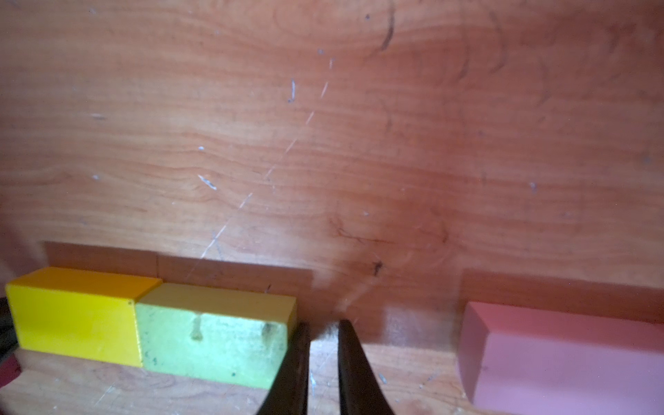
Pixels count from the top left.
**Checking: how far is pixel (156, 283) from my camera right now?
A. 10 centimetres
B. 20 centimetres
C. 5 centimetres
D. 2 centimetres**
A.

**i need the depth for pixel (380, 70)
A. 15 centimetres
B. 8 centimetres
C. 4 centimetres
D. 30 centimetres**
B.

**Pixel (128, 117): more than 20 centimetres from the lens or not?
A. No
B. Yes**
A.

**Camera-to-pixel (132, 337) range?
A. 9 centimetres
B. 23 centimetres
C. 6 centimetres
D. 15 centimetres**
A.

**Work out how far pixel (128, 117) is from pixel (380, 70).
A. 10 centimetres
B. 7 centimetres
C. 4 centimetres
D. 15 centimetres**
A.

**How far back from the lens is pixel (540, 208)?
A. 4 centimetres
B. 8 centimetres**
B.

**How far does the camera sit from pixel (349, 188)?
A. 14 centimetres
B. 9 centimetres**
B.

